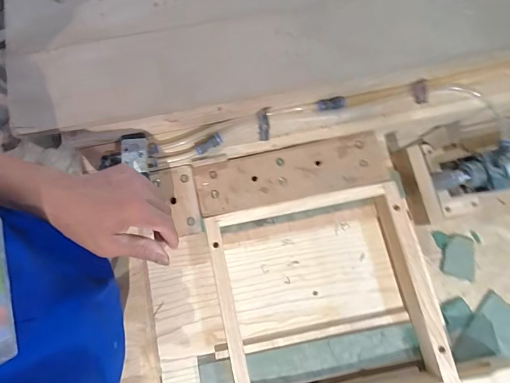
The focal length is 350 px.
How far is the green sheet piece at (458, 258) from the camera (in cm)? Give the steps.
Endpoints: (459, 234), (459, 280)
True size ≈ 7.3 cm
Apparent size = 280 - 234 = 46 px
Distance from the camera = focal length × true size / apparent size = 350 × 7.3 / 46 = 55.5 cm
